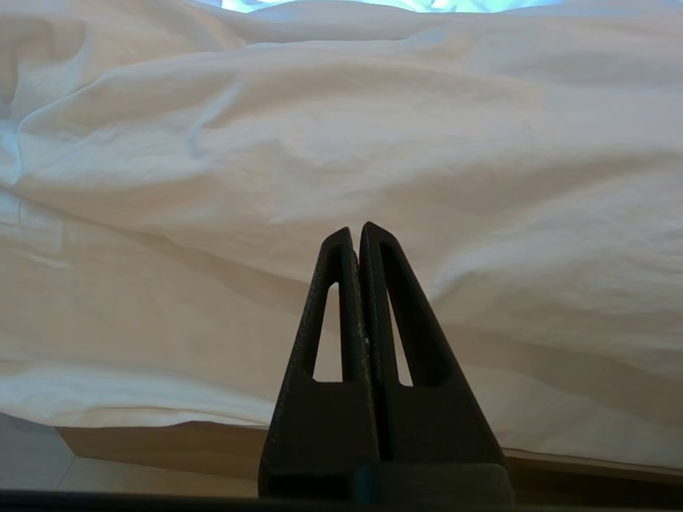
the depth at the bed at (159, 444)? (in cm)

66.2 cm

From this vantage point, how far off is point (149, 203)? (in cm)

35.2 cm

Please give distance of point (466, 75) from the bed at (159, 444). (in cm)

63.0 cm

